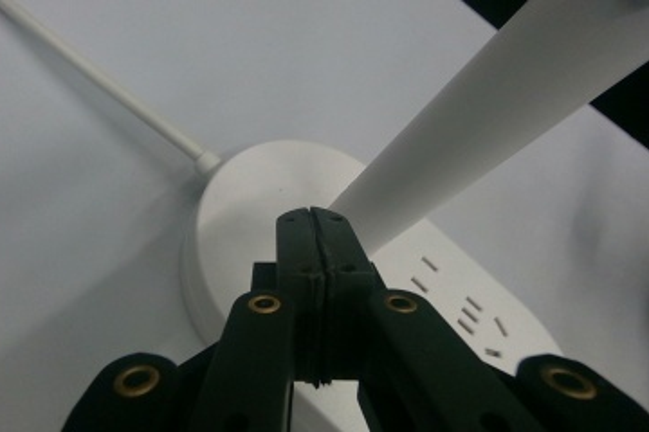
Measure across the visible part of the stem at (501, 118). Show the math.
Real size: about 2.1 cm
Edge pixels: (465, 66), (522, 148)
Size in the image = sqrt((522 - 465)^2 + (148 - 66)^2) = 100 px
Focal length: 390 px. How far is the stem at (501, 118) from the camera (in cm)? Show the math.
Distance = focal length * real size / size in the image = 390 * 2.1 / 100 = 8.2 cm
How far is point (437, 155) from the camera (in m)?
0.090
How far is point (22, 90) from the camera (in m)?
0.161
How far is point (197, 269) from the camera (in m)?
0.124
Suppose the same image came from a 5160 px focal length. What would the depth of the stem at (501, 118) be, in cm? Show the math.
Distance = focal length * real size / size in the image = 5160 * 2.1 / 100 = 108.4 cm
